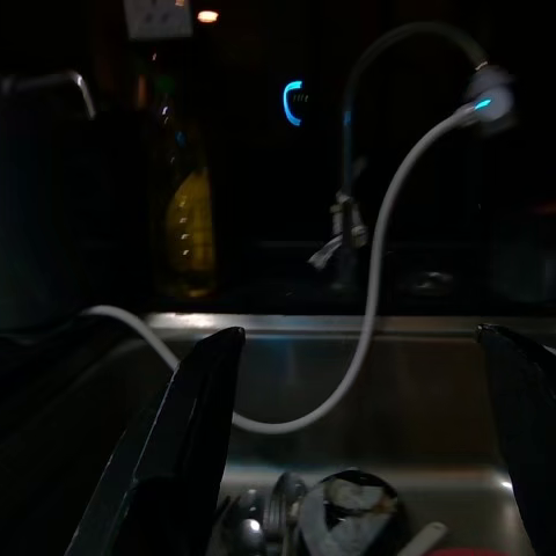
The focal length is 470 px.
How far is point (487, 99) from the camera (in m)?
0.422
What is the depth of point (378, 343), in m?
0.535
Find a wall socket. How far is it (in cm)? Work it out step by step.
Position in the image: (152, 17)
Endpoints: (126, 20), (191, 20)
Span in pixels = 191 - 126 = 65 px
Physical span ≈ 8.0 cm
Distance = focal length × physical span / span in pixels = 470 × 8.0 / 65 = 57.8 cm
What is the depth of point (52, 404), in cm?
40.1
